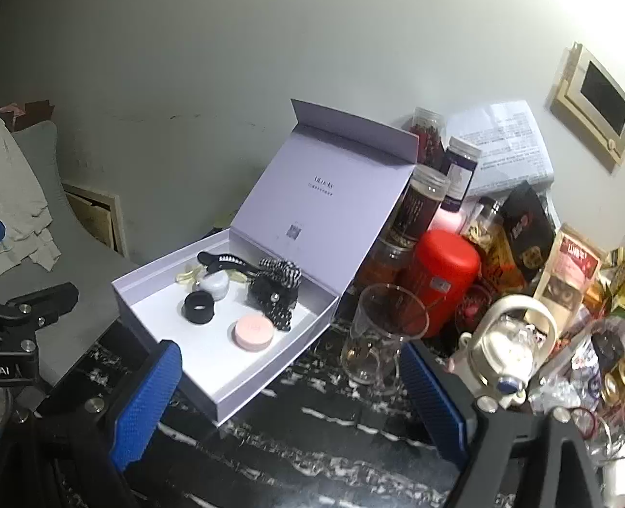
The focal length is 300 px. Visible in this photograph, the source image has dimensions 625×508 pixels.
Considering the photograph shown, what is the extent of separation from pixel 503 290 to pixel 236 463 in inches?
15.92

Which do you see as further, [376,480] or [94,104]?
[94,104]

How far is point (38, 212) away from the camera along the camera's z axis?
595 millimetres

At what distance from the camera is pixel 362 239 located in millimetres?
415

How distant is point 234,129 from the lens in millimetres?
604

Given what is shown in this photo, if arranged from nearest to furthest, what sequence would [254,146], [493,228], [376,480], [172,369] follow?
[172,369]
[376,480]
[493,228]
[254,146]

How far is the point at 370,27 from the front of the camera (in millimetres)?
430

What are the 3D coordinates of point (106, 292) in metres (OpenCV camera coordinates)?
(-0.594, 0.112, 0.708)

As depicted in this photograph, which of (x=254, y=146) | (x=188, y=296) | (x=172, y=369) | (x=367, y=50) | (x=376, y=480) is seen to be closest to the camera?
(x=172, y=369)

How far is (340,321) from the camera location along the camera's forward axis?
0.45 m

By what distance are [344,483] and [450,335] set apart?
29.1cm

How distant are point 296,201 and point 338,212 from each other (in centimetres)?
7.2

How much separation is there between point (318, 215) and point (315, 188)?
45mm

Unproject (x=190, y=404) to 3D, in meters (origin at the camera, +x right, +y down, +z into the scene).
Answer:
(-0.137, 0.172, 0.288)

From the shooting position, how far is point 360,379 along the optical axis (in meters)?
0.35

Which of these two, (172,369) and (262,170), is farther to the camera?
(262,170)

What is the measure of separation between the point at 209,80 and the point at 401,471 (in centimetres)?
77.7

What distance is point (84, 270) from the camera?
0.74 metres

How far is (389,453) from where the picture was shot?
28.6 cm

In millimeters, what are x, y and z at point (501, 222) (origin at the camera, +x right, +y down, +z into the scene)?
(312, -53, 415)

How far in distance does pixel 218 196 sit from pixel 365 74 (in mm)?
444

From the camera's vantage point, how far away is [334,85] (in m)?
0.51

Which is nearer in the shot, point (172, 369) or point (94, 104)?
point (172, 369)
